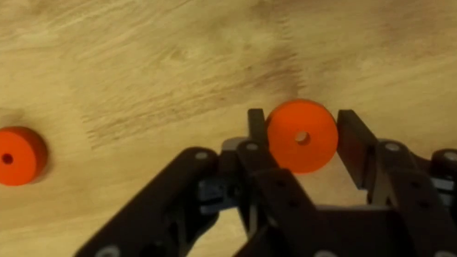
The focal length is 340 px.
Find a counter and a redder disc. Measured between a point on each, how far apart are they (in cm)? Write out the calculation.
Counter: at (173, 40), depth: about 19.4 cm
Redder disc: at (19, 155), depth: about 20.2 cm
Offset in the image plane: about 11.6 cm
Depth offset = 20.2 - 19.4 = 0.8 cm
Distance = sqrt(offset in the image plane^2 + depth offset^2) = sqrt(11.6^2 + 0.8^2) = 11.6 cm
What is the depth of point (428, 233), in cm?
7.5
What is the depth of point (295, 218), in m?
0.08
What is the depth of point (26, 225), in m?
0.22
